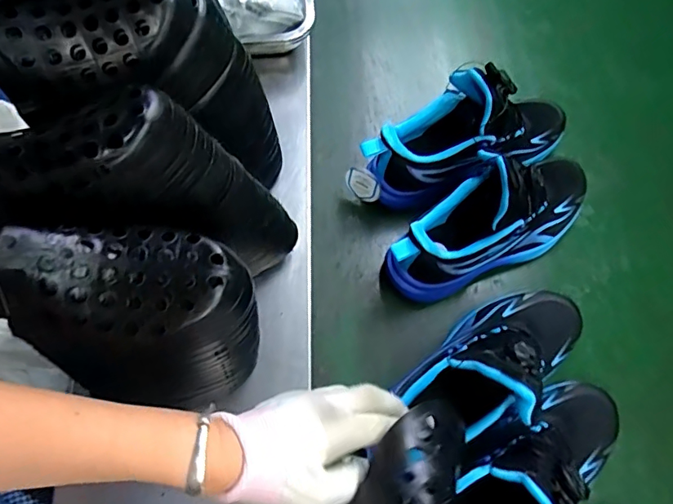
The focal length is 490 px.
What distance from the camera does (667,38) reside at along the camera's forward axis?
28.16 inches

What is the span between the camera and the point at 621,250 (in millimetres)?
585

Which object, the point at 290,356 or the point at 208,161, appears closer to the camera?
the point at 208,161

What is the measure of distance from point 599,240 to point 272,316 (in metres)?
0.400

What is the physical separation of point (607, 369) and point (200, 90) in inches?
19.32

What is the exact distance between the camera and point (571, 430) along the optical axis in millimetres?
459

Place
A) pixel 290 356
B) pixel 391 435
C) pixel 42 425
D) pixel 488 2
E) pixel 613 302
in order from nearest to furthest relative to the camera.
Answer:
pixel 42 425 → pixel 391 435 → pixel 290 356 → pixel 613 302 → pixel 488 2

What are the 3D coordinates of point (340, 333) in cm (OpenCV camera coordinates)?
(0.5, 9.2, 55.5)

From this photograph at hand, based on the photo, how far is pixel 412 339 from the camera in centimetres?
55.6

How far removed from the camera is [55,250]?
0.299m

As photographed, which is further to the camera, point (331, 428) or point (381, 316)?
point (381, 316)

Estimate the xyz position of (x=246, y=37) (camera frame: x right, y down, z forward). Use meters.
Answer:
(-0.110, -0.261, 0.596)

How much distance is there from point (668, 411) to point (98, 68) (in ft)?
2.068

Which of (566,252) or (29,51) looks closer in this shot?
(29,51)

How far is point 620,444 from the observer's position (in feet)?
1.601

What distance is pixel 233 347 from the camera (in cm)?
37.6

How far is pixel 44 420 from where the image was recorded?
0.269m

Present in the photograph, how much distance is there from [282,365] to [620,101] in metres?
0.576

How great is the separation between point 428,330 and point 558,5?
543mm

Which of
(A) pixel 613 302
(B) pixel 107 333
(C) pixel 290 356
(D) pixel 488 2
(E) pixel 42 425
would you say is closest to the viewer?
(E) pixel 42 425

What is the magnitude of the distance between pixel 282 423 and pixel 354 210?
12.89 inches

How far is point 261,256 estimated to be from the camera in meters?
0.492

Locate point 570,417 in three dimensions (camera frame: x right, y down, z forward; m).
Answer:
(0.221, 0.157, 0.462)
